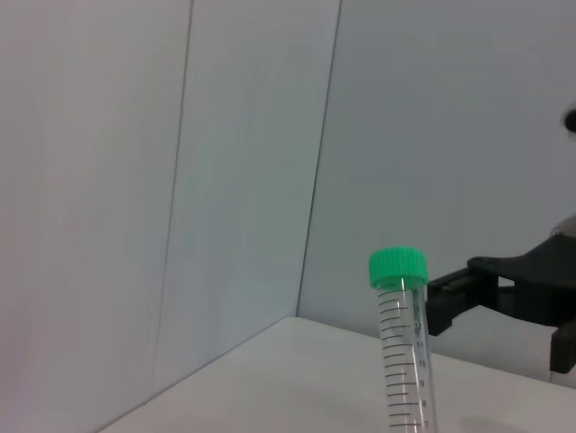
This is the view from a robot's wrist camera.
* **viewer distance to the point at (66,144):** 41.4 centimeters.
* **less depth (the point at (75,368) vs the point at (207,199)):** The point at (75,368).
* **distance the point at (66,144) to the point at (220,211):** 24.5 centimeters.
* **camera range to the point at (330,274):** 90.7 centimeters.
* **the point at (303,132) depth:** 81.2 centimeters.
* **closer one (the point at (220,211), the point at (30,305)):** The point at (30,305).
* **3D dist the point at (30,305) to the point at (207,199):** 23.5 centimeters.
